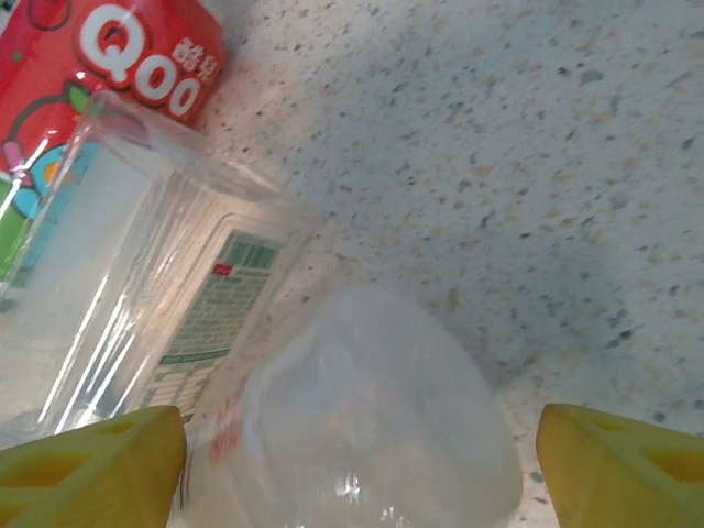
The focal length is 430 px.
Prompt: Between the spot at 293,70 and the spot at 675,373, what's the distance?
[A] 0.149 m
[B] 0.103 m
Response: A

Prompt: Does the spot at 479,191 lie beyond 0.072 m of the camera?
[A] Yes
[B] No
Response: A

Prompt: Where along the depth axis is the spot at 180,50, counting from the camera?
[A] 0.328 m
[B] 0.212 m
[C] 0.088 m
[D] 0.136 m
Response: D

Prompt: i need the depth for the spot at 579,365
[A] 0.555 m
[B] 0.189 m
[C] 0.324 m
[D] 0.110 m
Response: D

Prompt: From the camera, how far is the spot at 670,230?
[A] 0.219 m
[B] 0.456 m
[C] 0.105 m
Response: C

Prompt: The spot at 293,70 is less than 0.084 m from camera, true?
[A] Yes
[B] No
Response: B

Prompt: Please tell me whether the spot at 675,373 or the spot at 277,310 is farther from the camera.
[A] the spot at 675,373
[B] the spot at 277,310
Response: B

